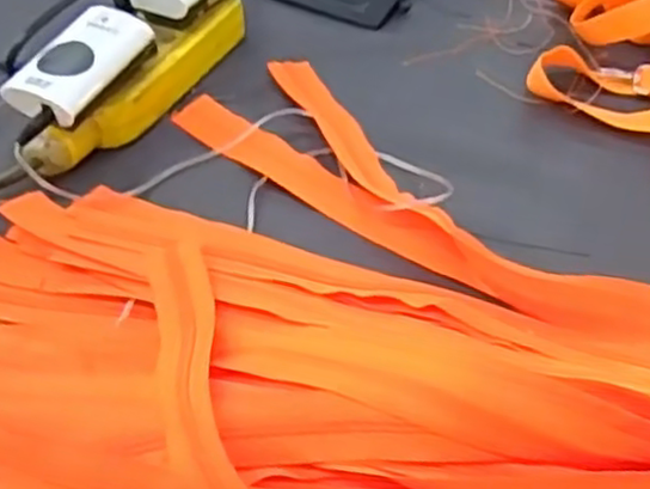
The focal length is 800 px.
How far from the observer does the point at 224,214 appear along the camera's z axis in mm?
517

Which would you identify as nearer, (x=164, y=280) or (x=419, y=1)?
(x=164, y=280)

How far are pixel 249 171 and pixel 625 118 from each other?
267 millimetres

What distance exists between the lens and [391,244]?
495mm

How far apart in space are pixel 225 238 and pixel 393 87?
206 mm

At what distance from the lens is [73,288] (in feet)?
1.558

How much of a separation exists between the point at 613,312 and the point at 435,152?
0.642 ft

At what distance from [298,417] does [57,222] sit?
0.228m

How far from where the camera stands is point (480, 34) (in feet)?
2.133

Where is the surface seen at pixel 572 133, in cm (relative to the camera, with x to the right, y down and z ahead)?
(18.2, -8.0, 57.6)

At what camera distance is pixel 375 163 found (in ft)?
1.785

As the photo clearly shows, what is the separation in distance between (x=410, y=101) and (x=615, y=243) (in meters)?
0.186

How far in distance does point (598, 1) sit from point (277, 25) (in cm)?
25.9

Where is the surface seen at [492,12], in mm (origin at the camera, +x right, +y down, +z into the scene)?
(140, -188, 668)

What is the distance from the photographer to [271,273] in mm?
462

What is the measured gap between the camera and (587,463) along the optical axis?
347mm

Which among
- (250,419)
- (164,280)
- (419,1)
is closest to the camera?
(250,419)

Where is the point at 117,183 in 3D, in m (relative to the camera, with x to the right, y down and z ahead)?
(-0.132, -0.037, 0.541)

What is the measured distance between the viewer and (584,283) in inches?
18.37

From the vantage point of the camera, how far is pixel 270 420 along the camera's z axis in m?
0.353

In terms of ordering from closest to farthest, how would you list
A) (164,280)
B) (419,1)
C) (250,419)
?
(250,419)
(164,280)
(419,1)

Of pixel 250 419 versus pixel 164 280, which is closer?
pixel 250 419
